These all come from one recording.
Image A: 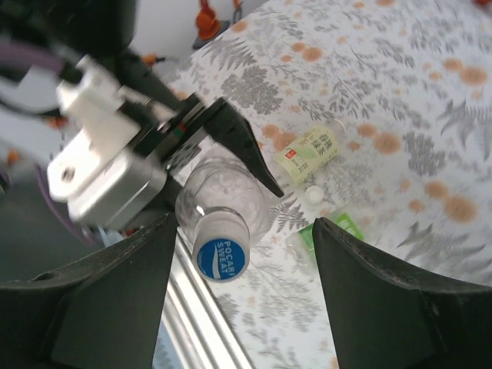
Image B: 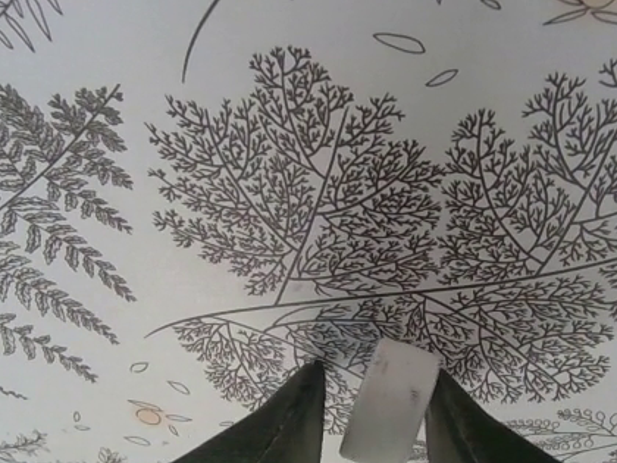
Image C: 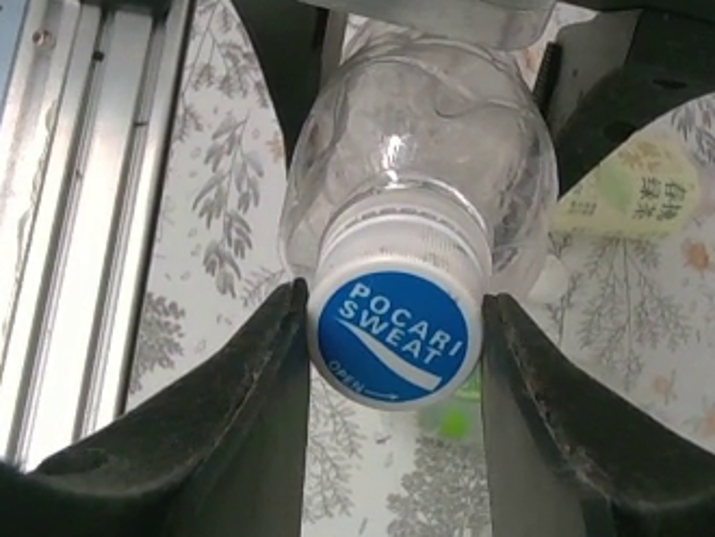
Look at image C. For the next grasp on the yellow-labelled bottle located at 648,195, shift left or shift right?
right
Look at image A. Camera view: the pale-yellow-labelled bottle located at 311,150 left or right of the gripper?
right
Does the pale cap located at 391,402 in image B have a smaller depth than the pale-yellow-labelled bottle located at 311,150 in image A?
yes
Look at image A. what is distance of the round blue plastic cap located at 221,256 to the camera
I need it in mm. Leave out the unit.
151
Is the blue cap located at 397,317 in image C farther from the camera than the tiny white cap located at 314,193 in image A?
no
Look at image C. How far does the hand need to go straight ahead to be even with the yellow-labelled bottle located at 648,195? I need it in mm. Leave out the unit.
242
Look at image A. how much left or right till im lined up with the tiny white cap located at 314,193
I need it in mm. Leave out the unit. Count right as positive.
+111
